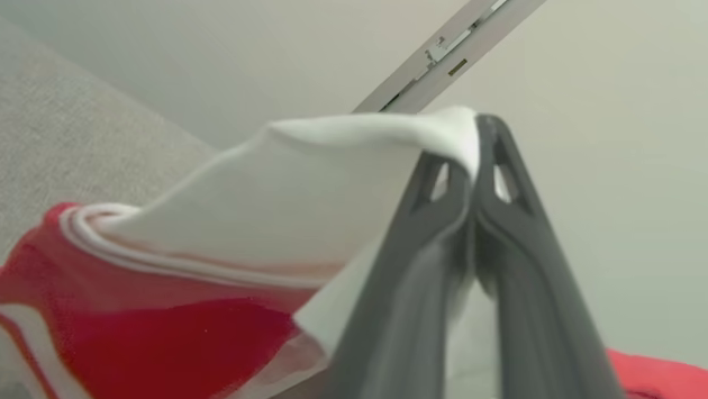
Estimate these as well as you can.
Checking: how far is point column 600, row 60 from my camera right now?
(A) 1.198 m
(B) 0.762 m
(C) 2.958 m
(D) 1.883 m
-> (B)
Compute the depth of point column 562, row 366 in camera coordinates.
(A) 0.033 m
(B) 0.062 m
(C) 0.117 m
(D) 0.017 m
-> (B)
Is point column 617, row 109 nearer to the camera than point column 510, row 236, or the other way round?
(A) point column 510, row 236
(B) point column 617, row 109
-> (A)
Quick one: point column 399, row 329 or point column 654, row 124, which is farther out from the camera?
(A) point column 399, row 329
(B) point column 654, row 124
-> (B)
